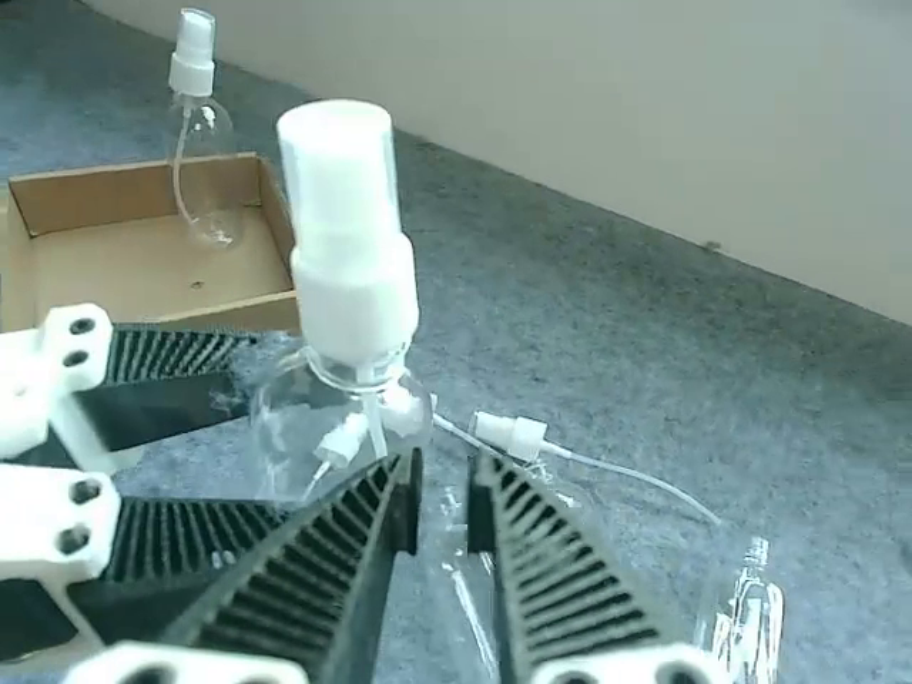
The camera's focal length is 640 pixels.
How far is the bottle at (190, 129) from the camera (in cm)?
37.0
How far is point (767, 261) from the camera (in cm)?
51.1
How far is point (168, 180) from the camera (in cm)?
43.3
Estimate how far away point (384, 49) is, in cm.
54.0
